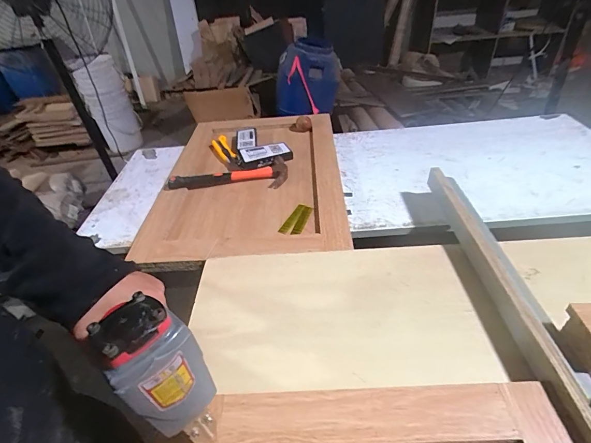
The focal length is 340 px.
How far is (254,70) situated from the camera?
7.327 ft

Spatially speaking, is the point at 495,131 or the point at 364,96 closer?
the point at 495,131

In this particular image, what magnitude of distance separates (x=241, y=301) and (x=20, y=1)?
129.8 centimetres

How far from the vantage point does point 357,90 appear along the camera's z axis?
2531 millimetres

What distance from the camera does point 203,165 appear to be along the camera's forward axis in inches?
34.27

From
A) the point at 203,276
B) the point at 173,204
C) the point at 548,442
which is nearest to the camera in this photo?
the point at 548,442

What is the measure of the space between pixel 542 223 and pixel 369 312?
0.419 m

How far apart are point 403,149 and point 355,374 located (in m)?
0.615

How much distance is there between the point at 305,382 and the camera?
1.327 feet

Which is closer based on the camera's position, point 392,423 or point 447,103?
point 392,423

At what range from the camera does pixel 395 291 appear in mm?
501

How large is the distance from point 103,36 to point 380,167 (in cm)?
113.2

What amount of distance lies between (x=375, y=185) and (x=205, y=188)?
0.376 metres

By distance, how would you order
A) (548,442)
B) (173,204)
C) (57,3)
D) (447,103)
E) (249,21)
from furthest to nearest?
1. (447,103)
2. (249,21)
3. (57,3)
4. (173,204)
5. (548,442)

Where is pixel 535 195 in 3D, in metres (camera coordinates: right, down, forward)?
(0.483, -0.053, 0.688)

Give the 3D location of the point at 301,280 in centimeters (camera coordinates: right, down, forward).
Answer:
(0.9, 9.1, 53.0)

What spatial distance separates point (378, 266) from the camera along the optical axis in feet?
1.766

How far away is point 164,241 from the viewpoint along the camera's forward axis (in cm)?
61.9

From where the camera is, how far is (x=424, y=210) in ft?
2.237

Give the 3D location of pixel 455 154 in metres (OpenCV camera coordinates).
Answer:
(0.388, -0.161, 0.829)

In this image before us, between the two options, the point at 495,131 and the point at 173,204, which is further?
the point at 495,131

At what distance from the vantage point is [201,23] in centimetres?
247.5

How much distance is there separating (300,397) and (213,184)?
0.513 m
